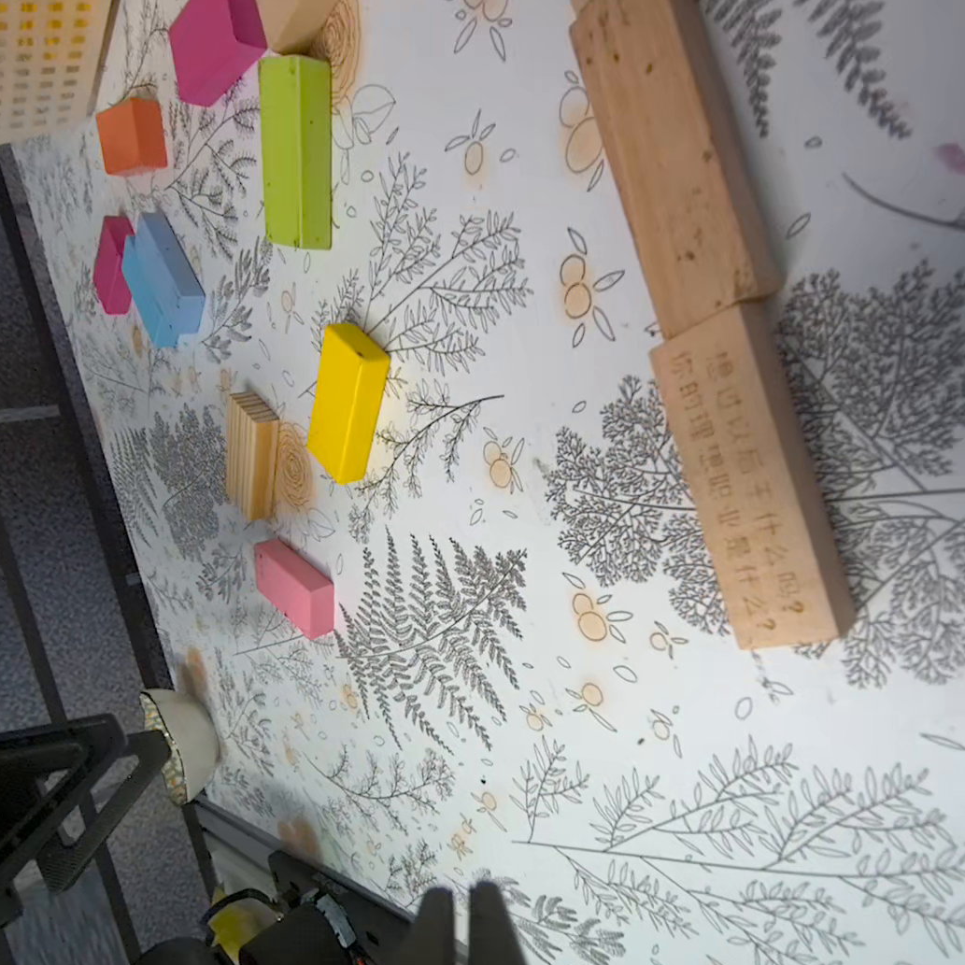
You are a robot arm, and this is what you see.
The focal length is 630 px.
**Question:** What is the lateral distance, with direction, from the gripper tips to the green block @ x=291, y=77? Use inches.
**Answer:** Left: 2.5 in

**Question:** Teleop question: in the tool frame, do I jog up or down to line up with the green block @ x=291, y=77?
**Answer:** Up

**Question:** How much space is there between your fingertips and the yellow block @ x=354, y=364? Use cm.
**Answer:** 20.3 cm

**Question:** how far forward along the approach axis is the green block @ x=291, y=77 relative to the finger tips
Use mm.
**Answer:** 224 mm

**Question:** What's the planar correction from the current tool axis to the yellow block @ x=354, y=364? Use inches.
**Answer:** Left: 1.6 in, up: 1.6 in

